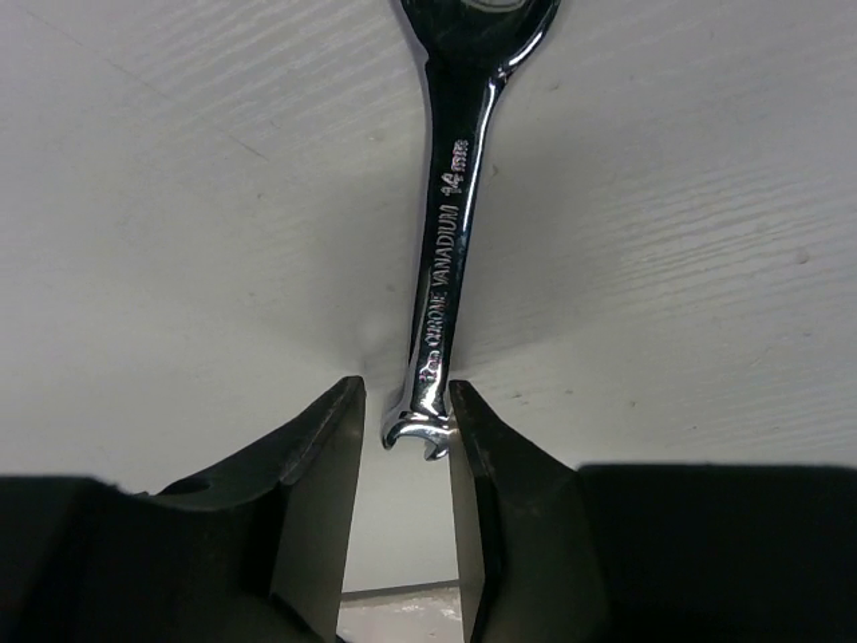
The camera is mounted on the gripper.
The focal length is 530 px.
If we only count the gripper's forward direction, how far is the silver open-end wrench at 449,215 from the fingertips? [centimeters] 1.2 centimeters or so.
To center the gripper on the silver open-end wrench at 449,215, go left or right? Right!
